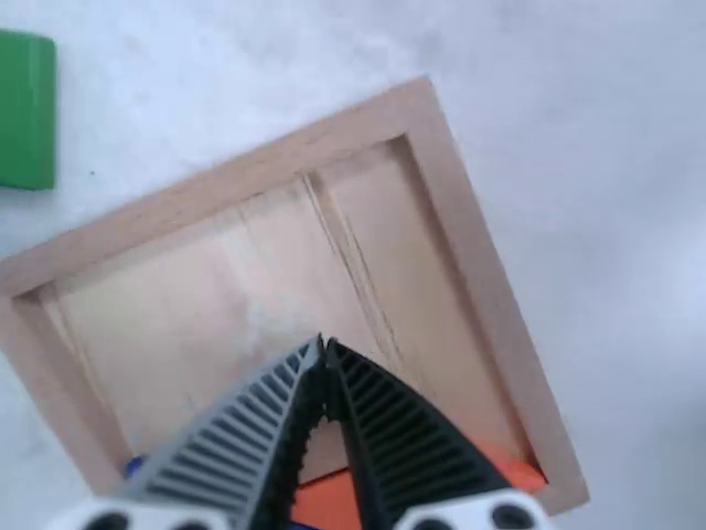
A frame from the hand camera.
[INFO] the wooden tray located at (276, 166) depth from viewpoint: 5.0 inches
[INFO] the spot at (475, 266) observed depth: 5.1 inches
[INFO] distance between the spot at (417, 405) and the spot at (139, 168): 3.6 inches
